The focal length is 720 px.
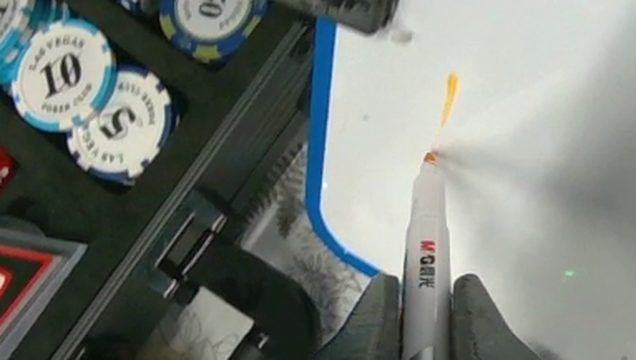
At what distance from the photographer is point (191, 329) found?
0.28 m

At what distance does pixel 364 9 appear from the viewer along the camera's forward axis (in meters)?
0.17

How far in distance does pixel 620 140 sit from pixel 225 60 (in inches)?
5.61

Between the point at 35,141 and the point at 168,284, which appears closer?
the point at 168,284

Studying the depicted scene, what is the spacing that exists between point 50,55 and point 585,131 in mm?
192

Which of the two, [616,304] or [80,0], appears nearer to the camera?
[616,304]

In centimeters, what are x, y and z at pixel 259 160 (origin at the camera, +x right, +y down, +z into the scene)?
(-2.0, -0.7, 26.7)

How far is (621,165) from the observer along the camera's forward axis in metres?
0.15

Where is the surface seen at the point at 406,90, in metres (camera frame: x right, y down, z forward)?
(0.023, -0.023, 0.185)

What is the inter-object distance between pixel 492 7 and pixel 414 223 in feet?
0.17

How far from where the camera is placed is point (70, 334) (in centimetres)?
24.8

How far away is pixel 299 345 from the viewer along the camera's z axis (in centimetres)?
25.6

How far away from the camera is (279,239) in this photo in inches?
11.23

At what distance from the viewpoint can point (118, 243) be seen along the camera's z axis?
0.25 meters

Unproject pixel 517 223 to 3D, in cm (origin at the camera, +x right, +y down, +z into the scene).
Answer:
(5.4, 1.2, 18.7)

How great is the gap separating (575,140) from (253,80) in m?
0.12

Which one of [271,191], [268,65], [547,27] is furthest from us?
[271,191]

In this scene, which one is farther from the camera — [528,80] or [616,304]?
[616,304]

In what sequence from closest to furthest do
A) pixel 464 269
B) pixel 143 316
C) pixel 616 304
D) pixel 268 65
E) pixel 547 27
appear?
pixel 547 27 < pixel 616 304 < pixel 464 269 < pixel 268 65 < pixel 143 316

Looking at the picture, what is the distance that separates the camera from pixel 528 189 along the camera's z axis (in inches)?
6.99

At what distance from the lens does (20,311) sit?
25.8 centimetres

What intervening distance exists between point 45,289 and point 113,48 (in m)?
0.09

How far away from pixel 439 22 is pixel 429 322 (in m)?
0.07
